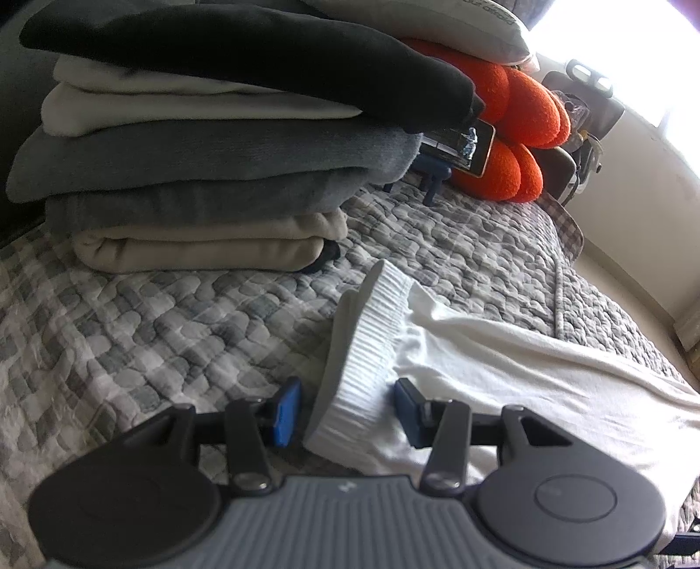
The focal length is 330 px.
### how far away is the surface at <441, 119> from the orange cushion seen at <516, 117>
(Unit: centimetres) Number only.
36.6

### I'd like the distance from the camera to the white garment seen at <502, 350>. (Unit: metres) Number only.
0.204

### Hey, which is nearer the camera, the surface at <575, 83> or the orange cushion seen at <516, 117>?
orange cushion seen at <516, 117>

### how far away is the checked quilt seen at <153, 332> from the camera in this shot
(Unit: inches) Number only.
6.4

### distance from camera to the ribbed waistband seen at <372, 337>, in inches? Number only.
6.7

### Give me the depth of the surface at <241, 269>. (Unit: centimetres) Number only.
21.9

